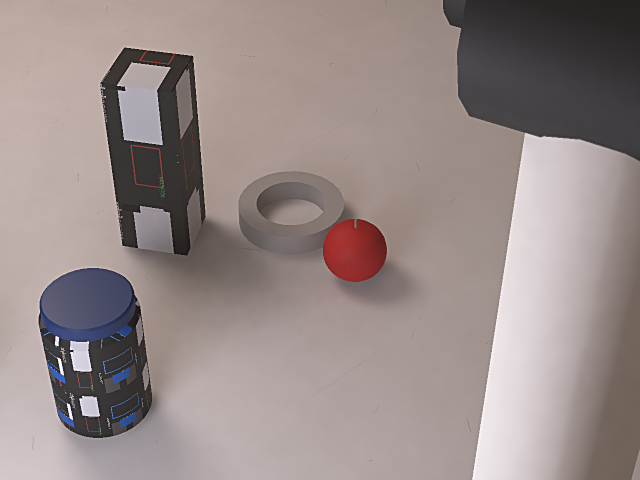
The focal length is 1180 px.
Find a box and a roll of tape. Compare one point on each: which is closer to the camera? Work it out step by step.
Box: pixel (154, 149), depth ≈ 116.7 cm
Roll of tape: pixel (289, 189), depth ≈ 131.8 cm
Depths: 116.7 < 131.8
Answer: box
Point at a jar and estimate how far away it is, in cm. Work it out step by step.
Pixel: (95, 352)
Opposite edges: (79, 269), (114, 435)
Span in pixels = sqrt((114 - 79)^2 + (435 - 269)^2) = 170 px
Physical span ≈ 15.4 cm
Depth = focal length * physical span / span in pixels = 1180 * 15.4 / 170 = 106.9 cm
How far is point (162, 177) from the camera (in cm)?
118.8
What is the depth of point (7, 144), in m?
1.405
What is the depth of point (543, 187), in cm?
42.9
